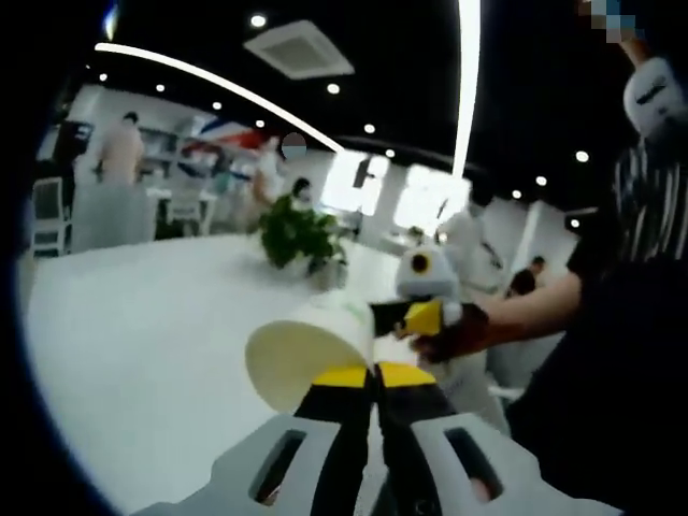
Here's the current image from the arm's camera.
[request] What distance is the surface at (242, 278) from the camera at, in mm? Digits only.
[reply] 739
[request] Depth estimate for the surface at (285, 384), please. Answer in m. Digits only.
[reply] 0.102
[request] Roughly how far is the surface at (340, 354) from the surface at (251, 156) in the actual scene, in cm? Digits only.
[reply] 598.1
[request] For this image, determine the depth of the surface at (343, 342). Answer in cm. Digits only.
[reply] 9.2
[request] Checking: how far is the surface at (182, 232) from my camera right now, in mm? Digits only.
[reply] 2161
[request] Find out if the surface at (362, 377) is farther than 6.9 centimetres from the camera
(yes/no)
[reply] Yes.
